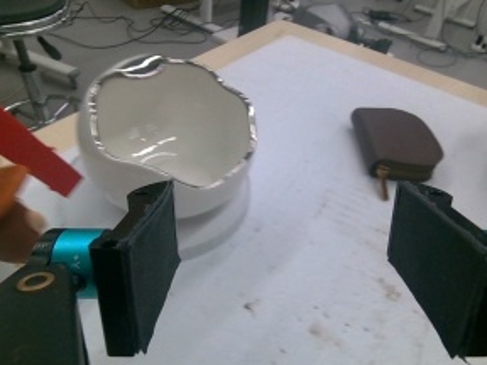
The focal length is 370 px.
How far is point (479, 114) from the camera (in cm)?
53.0
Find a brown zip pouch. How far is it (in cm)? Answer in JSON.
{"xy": [403, 154], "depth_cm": 38.5}
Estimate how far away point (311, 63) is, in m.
0.58
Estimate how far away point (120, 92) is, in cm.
27.4
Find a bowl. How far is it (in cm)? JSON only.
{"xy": [166, 122], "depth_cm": 33.0}
